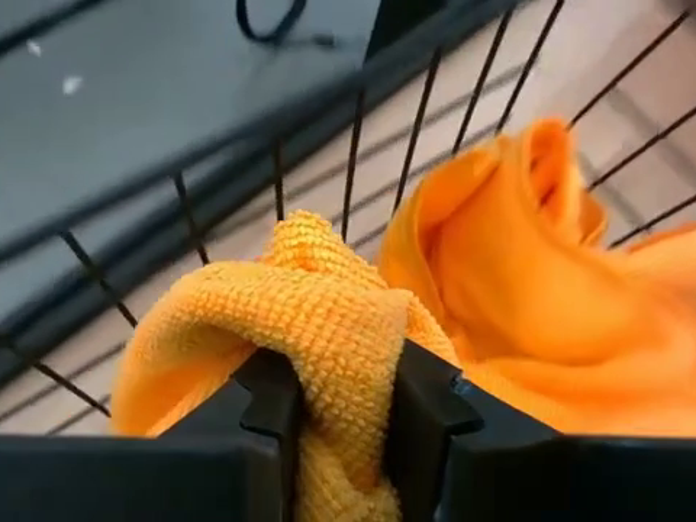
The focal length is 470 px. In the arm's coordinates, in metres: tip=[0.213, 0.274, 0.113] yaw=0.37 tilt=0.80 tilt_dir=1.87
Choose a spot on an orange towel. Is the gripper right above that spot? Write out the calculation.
Orange towel: pixel (334, 341)
Where the gripper would land: (332, 348)
Offset right in the picture ≈ -0.005 m
Offset up in the picture ≈ -0.009 m
Picture right, in the arm's axes = (cos(yaw), sin(yaw)) = (cos(0.37), sin(0.37)) = (0.932, 0.362)
Picture up, in the arm's axes = (-sin(yaw), cos(yaw)) = (-0.362, 0.932)
Move = offset right × picture right + offset up × picture up = -0.005 × (0.932, 0.362) + (-0.009) × (-0.362, 0.932) = (-0.001, -0.010) m
Target = tip + move = (0.213, 0.274) + (-0.001, -0.010) = (0.212, 0.264) m
Distance to move = √((-0.001)² + (-0.010)²) = 0.010 m
Lined up (within 0.02 m)? 0.010 < 0.02, so yes
